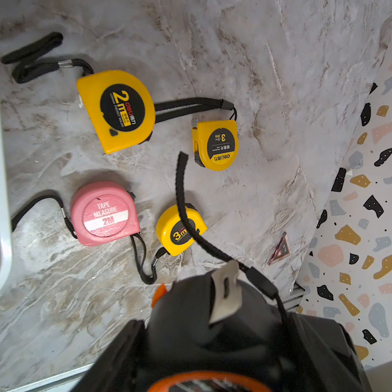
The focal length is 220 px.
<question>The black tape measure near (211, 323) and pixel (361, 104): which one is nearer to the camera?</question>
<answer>the black tape measure near (211, 323)</answer>
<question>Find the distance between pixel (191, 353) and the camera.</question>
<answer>approx. 6.7 centimetres</answer>
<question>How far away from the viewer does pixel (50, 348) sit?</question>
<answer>approx. 27.2 centimetres</answer>
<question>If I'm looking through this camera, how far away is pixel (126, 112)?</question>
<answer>approx. 19.9 centimetres</answer>
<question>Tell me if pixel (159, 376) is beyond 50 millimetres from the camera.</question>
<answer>yes</answer>
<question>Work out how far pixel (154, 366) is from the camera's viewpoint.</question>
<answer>approx. 7.0 centimetres</answer>
